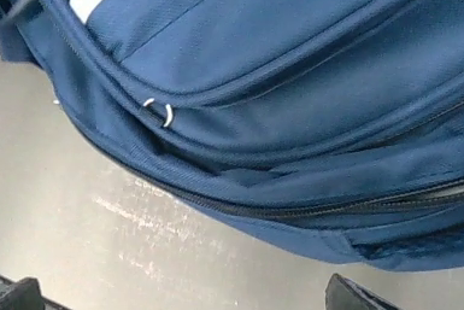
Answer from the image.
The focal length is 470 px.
Query: Tell me which way, left or right, the TCP should go for the bag located at <357, 94>.
Result: Compared with the jaws, the bag located at <357, 94> is off to the right.
Query: Approach-axis distance from fingertips to the bag located at <357, 94>, please.
Result: Moving straight along its axis, the tool tip reaches the level of the bag located at <357, 94> after 5.1 centimetres.
